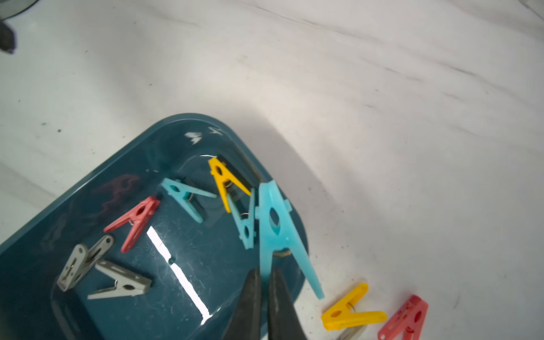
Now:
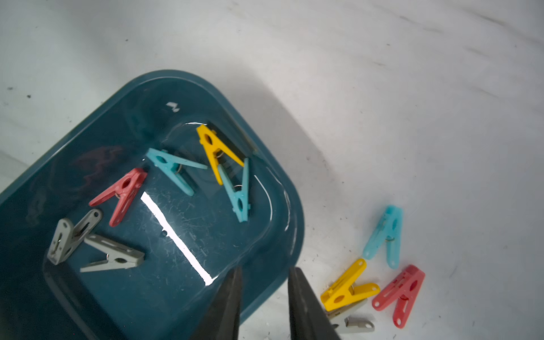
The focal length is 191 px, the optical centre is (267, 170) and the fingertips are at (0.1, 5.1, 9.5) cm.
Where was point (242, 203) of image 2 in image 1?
[249, 231]
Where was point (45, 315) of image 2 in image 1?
out of view
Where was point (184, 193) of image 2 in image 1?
[194, 220]
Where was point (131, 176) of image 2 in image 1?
[146, 204]
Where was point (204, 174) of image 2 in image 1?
[212, 202]
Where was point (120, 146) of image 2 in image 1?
[137, 176]
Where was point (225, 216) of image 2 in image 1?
[231, 242]
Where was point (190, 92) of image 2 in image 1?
[204, 129]
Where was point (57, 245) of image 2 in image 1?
[70, 271]
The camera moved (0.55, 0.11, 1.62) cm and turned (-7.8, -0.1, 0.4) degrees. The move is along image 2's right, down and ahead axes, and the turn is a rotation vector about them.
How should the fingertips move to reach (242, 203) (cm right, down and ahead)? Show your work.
In image 1: (249, 231)
Lens distortion: small
With the camera's turn undone = (249, 231) rotated by (7.8, 0.1, -0.4) degrees = (250, 203)
Disparity in x = 250 - 242 = 8 px, too small to triangulate
Estimated depth ≈ 18.1 cm
Right of the camera = (x - centre x) · depth / focal length = (242 - 267) · 18.1 / 191 = -2.4 cm
Down from the camera = (y - centre y) · depth / focal length = (203 - 170) · 18.1 / 191 = 3.1 cm
Offset = (right, down, depth) - fingertips = (-2.4, 3.1, 18.1) - (0.1, 5.1, 9.5) = (-2.5, -2.0, 8.6) cm
Between the fingers? no
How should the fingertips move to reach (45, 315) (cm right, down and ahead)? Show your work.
In image 1: out of view, so can't triangulate
Estimated depth ≈ 16.9 cm
Right of the camera ≈ -19.8 cm
Down from the camera ≈ 12.1 cm
Offset = (right, down, depth) - fingertips = (-19.8, 12.1, 16.9) - (0.1, 5.1, 9.5) = (-19.9, 7.0, 7.4) cm
Between the fingers? no
